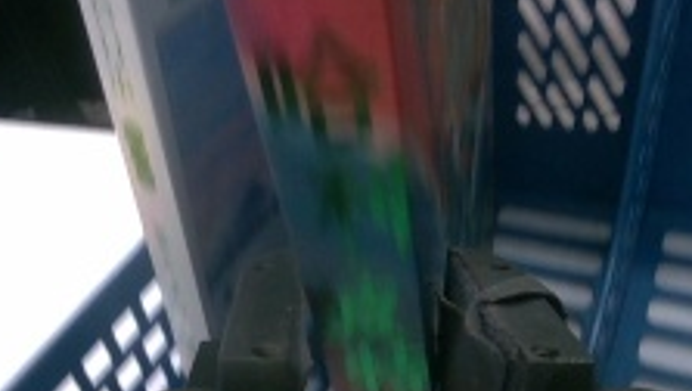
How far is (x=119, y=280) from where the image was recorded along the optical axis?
9.75 inches

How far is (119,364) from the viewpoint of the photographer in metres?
0.253

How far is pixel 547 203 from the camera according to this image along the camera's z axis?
369 mm

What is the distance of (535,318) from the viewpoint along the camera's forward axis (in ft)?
0.268

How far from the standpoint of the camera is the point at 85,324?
234 millimetres

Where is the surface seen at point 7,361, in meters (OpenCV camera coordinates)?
(-0.179, 0.088, 0.342)

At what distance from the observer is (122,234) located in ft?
1.367

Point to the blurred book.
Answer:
(355, 197)

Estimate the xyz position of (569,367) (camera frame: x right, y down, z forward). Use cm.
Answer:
(2.4, 1.9, 7.2)

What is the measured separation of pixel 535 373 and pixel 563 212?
12.14 inches

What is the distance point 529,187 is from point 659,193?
0.207 feet

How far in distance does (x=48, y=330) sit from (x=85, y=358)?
14.0 centimetres

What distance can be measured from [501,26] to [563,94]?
45 mm

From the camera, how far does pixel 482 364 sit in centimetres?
8.1

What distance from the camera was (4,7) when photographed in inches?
58.39
